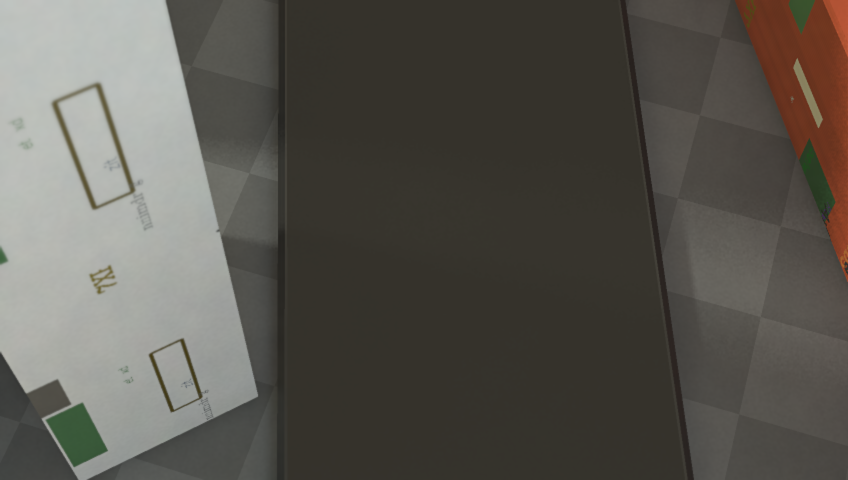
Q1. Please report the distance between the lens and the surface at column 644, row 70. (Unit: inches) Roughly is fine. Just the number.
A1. 12

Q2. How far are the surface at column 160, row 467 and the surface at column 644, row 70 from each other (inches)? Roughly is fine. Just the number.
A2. 5

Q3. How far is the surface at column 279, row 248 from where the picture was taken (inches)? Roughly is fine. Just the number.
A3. 11

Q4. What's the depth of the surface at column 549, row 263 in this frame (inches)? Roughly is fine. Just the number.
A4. 11

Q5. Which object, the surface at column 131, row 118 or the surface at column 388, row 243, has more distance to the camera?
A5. surface at column 388, row 243

